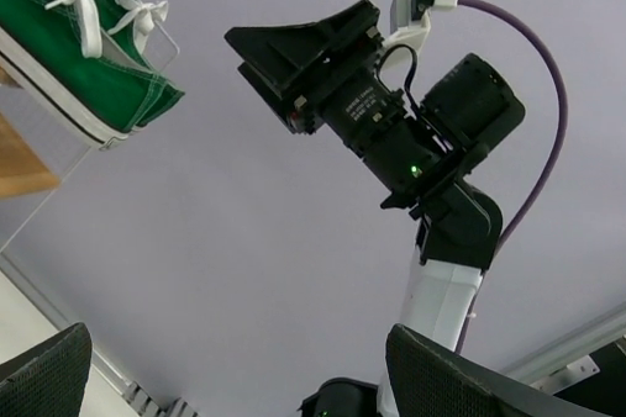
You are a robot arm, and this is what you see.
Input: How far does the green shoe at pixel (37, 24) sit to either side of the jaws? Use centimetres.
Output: 15.0 cm to the left
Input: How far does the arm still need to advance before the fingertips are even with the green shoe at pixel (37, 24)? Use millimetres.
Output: 291 mm
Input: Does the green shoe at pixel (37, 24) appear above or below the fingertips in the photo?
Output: above
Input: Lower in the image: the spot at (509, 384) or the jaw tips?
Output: the spot at (509, 384)
